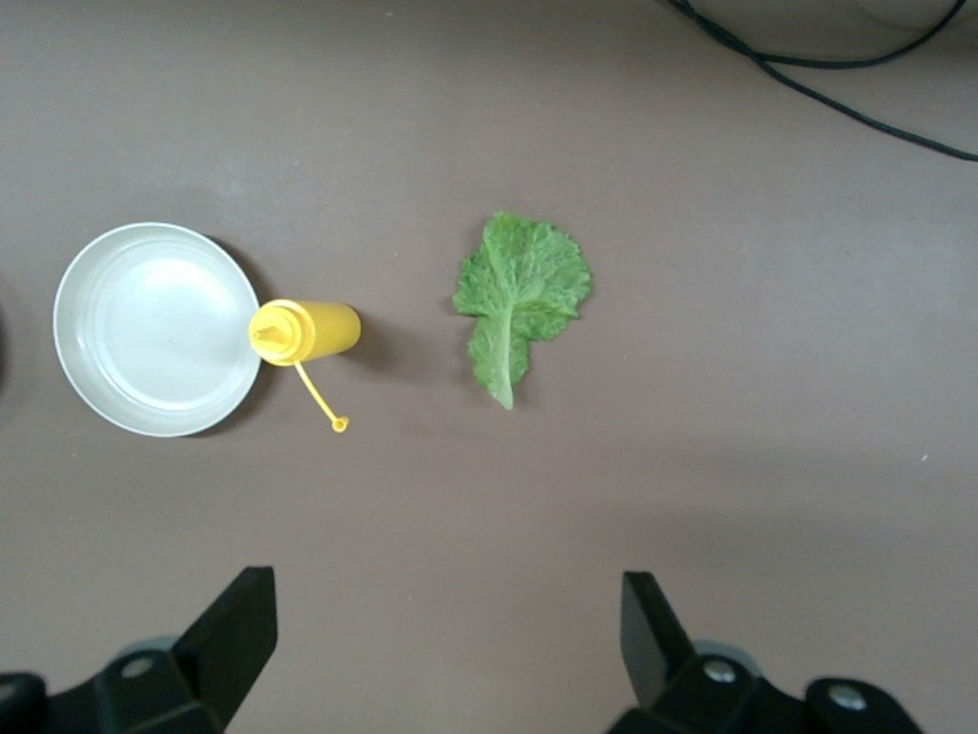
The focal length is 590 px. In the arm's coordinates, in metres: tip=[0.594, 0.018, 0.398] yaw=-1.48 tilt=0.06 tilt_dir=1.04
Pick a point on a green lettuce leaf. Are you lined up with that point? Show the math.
Green lettuce leaf: at (524, 282)
Spot straight below the gripper: (496, 400)
Gap right in the picture ≈ 0.026 m
Gap up in the picture ≈ 0.106 m
Picture right, in the arm's axes = (cos(yaw), sin(yaw)) = (cos(-1.48), sin(-1.48)) = (0.091, -0.996)
Picture up, in the arm's axes = (-sin(yaw), cos(yaw)) = (0.996, 0.091)
Move = gap right · picture right + gap up · picture up = 0.026 · (0.091, -0.996) + 0.106 · (0.996, 0.091) = (0.108, -0.016) m
New position = tip + move = (0.594, 0.018) + (0.108, -0.016) = (0.702, 0.002) m
Length of the move = √(0.108² + (-0.016)²) = 0.109 m
Lined up (within 0.02 m)? 0.109 ≥ 0.02, so no
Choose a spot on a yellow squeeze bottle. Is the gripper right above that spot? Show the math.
Yellow squeeze bottle: at (291, 332)
Spot straight below the gripper: (496, 400)
Gap right in the picture ≈ -0.140 m
Gap up in the picture ≈ 0.065 m
Picture right, in the arm's axes = (cos(yaw), sin(yaw)) = (cos(-1.48), sin(-1.48)) = (0.091, -0.996)
Picture up, in the arm's axes = (-sin(yaw), cos(yaw)) = (0.996, 0.091)
Move = gap right · picture right + gap up · picture up = -0.140 · (0.091, -0.996) + 0.065 · (0.996, 0.091) = (0.052, 0.145) m
New position = tip + move = (0.594, 0.018) + (0.052, 0.145) = (0.646, 0.163) m
Length of the move = √(0.052² + 0.145²) = 0.154 m
Lined up (within 0.02 m)? 0.154 ≥ 0.02, so no
